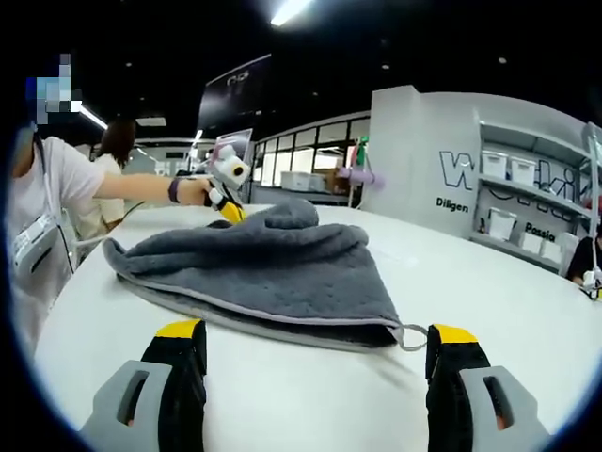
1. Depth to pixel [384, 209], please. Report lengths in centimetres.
approximately 267.9 cm
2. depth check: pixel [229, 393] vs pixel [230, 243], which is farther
pixel [230, 243]
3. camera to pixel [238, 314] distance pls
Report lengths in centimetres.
approximately 15.6 cm
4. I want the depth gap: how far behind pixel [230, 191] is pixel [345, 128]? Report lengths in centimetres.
approximately 350.5 cm
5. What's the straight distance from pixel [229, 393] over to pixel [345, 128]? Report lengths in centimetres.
approximately 461.8 cm
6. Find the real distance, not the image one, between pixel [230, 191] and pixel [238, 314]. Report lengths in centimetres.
approximately 32.0 cm
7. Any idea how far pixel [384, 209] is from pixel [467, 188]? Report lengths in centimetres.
approximately 124.3 cm
